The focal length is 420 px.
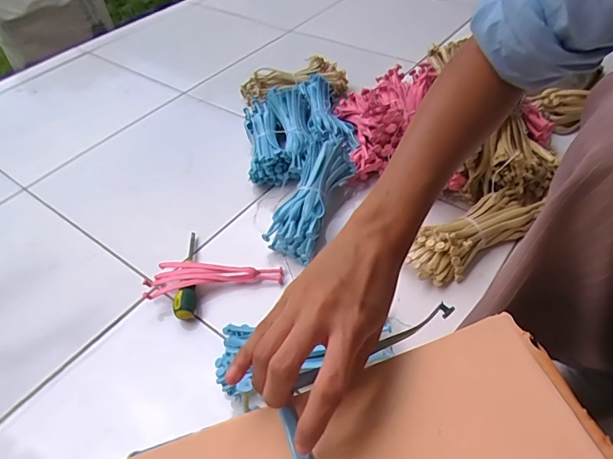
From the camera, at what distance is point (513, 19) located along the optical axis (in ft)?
0.935

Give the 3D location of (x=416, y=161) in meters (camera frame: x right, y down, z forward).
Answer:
(0.080, -0.049, 0.306)

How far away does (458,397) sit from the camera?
0.817 ft

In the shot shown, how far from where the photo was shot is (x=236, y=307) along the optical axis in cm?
61.8

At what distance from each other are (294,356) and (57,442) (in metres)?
0.485

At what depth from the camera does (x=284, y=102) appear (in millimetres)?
790

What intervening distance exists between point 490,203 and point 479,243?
6.7 cm

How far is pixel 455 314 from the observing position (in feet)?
1.832

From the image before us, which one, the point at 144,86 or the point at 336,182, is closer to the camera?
the point at 336,182

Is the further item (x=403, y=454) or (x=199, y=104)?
(x=199, y=104)

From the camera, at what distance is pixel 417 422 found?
0.805 ft

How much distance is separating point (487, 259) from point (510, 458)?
0.425 m

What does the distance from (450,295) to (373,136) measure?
28.6 cm

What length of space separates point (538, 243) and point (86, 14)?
1.464 m

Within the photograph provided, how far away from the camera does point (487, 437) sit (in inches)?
9.27

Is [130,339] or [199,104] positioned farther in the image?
[199,104]

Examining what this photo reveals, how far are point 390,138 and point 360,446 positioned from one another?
54.2 centimetres

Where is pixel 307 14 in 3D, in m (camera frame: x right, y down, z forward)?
(0.005, -0.775, 1.563)

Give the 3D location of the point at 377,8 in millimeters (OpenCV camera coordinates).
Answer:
(226, -699, 1362)

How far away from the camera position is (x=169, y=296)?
61.7 cm

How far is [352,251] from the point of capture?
28.0cm

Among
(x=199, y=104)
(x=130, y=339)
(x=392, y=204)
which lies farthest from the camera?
(x=199, y=104)

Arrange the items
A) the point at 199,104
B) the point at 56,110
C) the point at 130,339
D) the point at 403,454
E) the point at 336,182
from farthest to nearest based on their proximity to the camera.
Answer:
the point at 56,110 → the point at 199,104 → the point at 336,182 → the point at 130,339 → the point at 403,454
